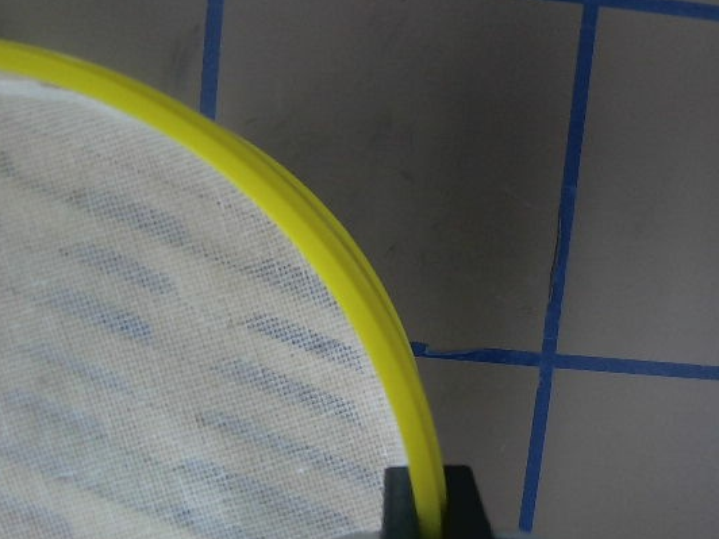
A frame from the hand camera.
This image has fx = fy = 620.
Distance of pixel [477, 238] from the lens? ~40.6 cm
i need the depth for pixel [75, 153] ~15.6 cm
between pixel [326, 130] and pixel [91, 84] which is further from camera Pixel [326, 130]
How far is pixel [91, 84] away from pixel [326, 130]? ~27.4 cm
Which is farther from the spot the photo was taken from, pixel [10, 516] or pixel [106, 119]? Pixel [10, 516]
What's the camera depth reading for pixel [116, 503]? ~17.6 cm
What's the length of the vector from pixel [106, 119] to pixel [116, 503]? ~10.4 cm
